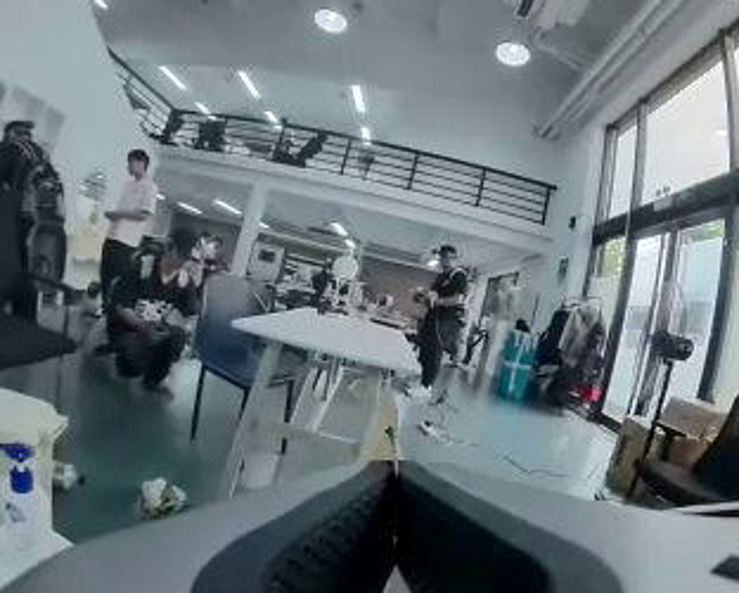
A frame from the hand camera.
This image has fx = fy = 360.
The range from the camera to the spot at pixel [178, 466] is 1.33m.
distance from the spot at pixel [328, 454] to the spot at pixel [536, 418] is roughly 2.53m
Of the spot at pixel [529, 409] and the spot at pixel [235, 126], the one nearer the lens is the spot at pixel [529, 409].
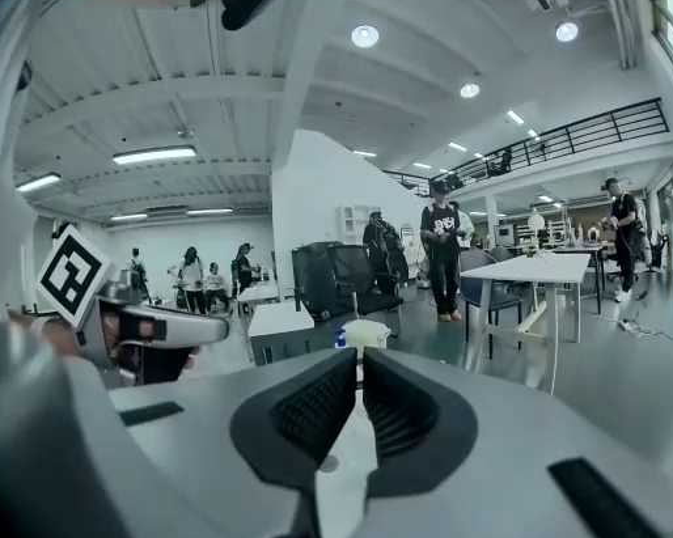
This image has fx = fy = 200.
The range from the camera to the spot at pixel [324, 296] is 2.61m.
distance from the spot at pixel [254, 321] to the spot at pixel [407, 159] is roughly 7.62m
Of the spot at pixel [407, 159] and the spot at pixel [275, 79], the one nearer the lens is the spot at pixel [275, 79].
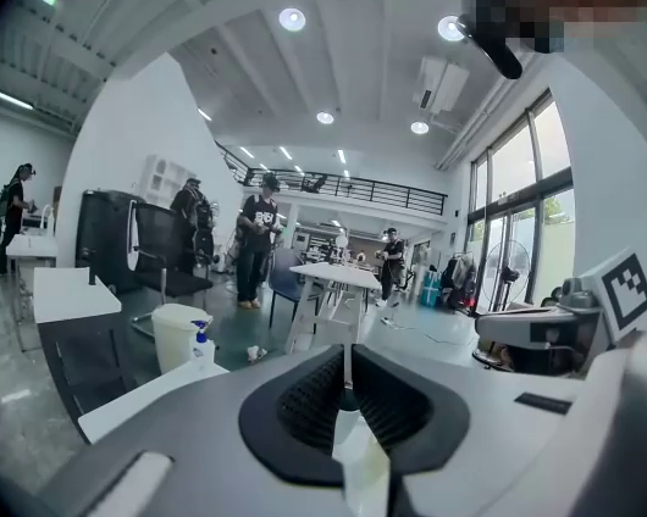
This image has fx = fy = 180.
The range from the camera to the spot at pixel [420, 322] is 2.68m.
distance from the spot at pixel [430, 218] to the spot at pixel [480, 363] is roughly 4.71m
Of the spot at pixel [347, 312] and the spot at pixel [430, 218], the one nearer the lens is the spot at pixel [347, 312].
